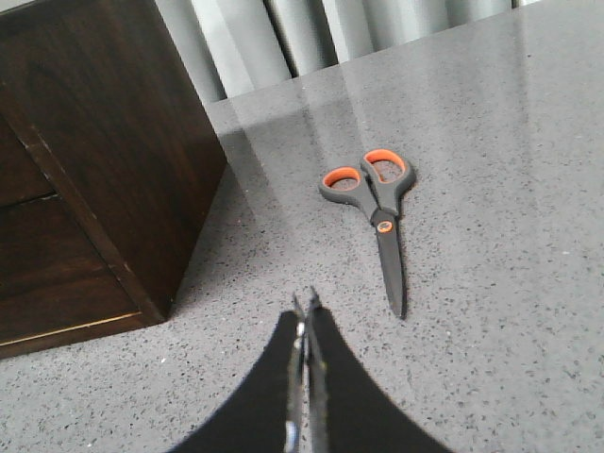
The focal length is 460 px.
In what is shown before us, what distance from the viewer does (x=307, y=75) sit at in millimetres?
720

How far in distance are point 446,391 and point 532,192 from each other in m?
0.167

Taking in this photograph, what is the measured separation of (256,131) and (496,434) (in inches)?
18.33

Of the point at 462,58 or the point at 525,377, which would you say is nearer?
the point at 525,377

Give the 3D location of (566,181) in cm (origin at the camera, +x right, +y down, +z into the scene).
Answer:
(17.9, -2.4, 32.0)

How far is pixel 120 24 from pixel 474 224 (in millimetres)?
303

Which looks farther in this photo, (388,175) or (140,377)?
(388,175)

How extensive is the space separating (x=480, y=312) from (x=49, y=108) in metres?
0.265

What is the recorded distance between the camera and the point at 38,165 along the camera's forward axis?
0.260 metres

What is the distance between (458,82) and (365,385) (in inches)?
19.58

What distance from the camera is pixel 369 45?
0.711 metres

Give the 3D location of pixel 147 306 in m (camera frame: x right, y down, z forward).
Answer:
(-0.109, 0.062, 0.322)

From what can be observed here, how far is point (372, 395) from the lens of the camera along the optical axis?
2.97 inches

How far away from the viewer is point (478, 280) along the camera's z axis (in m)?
0.272

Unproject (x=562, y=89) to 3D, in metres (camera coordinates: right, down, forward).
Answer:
(0.235, -0.117, 0.426)

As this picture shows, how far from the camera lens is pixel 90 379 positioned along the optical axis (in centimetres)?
30.7

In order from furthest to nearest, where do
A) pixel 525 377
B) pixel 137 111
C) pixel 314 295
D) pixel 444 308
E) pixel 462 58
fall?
pixel 462 58 → pixel 137 111 → pixel 314 295 → pixel 444 308 → pixel 525 377

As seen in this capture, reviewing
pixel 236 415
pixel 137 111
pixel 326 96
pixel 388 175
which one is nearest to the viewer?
pixel 236 415

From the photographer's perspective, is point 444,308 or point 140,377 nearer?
point 444,308

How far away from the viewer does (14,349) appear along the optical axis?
0.349 m

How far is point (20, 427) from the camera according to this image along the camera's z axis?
292mm

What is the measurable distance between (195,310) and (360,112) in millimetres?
312

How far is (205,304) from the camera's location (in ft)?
1.096
